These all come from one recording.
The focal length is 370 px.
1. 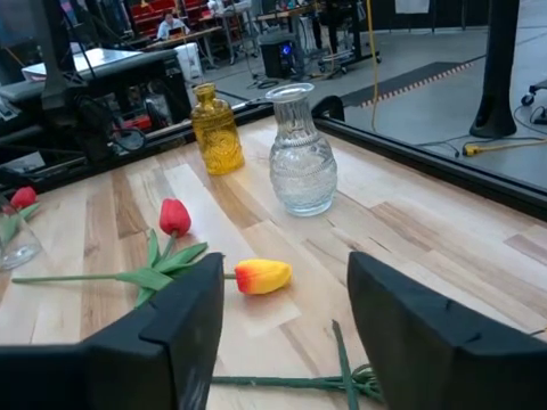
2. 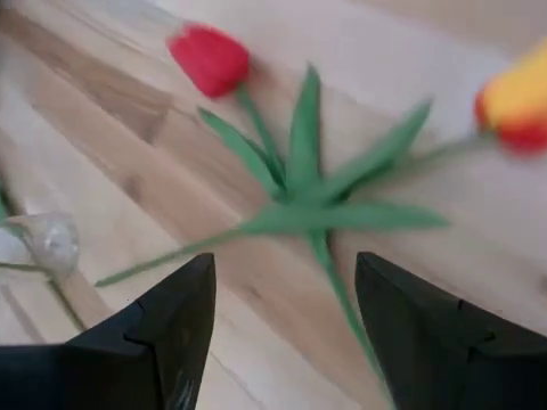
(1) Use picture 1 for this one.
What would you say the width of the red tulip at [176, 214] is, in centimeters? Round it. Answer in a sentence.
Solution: The span of the red tulip at [176, 214] from edge to edge is 3 cm.
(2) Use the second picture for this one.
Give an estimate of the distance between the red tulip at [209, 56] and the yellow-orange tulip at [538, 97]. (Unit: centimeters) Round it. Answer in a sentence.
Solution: Between the red tulip at [209, 56] and the yellow-orange tulip at [538, 97], the distance is 15 cm.
